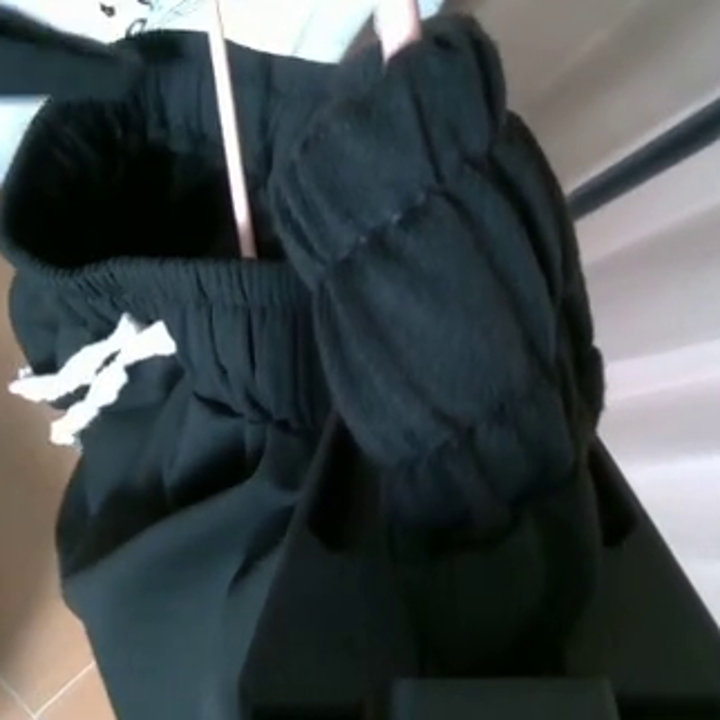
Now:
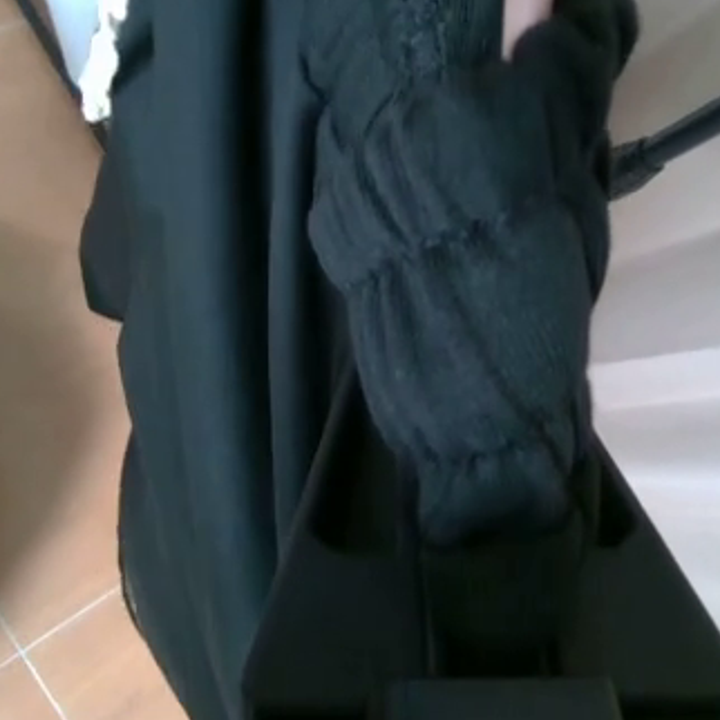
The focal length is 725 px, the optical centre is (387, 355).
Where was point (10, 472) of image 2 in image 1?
out of view
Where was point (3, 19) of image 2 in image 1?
out of view
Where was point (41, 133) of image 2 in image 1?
out of view
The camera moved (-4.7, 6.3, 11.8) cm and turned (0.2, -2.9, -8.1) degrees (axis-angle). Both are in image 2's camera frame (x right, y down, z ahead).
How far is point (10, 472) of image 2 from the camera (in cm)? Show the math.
In image 1: out of view, so can't triangulate
Depth ≈ 102.3 cm
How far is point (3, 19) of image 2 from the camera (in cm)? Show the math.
In image 1: out of view, so can't triangulate
Depth ≈ 112.7 cm
